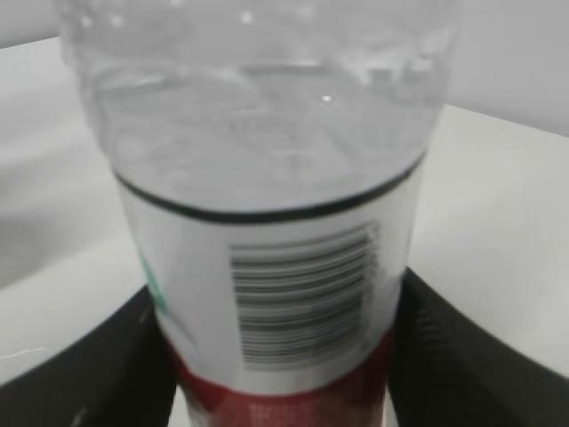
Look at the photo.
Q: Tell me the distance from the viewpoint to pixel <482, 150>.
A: 30.2 cm.
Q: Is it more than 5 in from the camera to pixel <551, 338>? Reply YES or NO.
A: YES.
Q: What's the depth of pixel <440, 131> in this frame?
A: 33.0 cm.
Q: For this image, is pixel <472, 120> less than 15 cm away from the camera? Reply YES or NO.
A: NO.
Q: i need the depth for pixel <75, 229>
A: 25.5 cm.
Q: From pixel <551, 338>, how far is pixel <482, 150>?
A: 15.9 cm.
